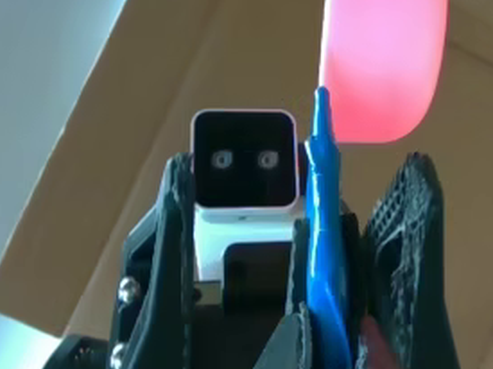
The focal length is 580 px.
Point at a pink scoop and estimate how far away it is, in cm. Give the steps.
Location: (384, 13)
Edge pixels: (325, 21), (445, 31)
Apparent size = √((445 - 325)² + (31 - 21)²) = 120 px
True size ≈ 3.2 cm
Depth = focal length · true size / apparent size = 580 · 3.2 / 120 = 15.5 cm
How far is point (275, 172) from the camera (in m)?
0.235
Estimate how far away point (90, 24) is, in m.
2.203
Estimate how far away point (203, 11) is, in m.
0.916
